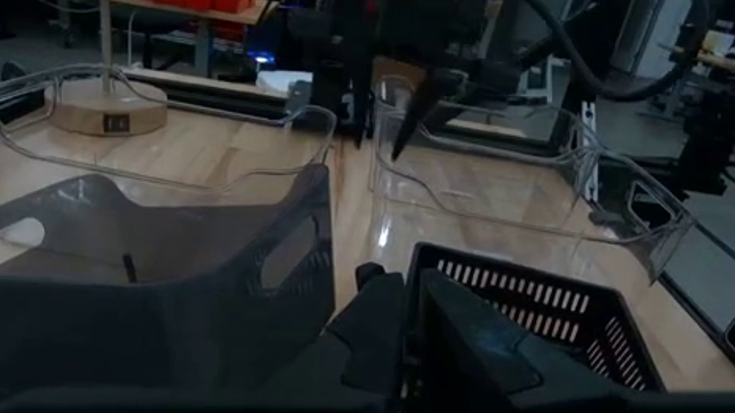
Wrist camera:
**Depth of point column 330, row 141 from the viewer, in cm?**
67.3 cm

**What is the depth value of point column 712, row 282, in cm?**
204.1 cm

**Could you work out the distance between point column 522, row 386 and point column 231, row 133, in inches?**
26.6 in

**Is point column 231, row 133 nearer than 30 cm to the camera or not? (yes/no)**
no

